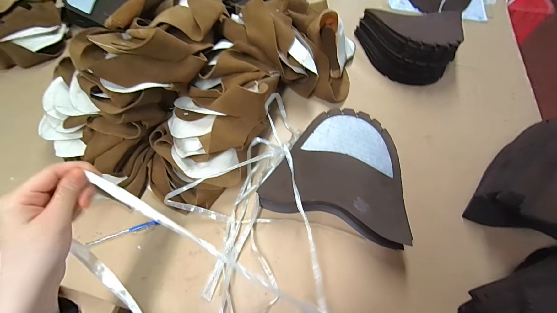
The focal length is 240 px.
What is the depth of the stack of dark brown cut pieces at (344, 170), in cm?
45.7
